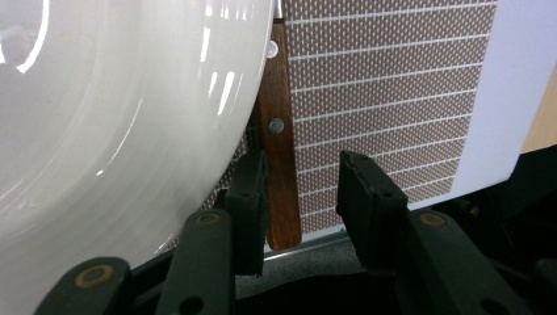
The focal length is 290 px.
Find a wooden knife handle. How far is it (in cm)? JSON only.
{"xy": [280, 163], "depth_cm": 9.7}
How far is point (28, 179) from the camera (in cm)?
8.3
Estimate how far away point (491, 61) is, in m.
0.136
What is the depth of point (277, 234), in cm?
11.3
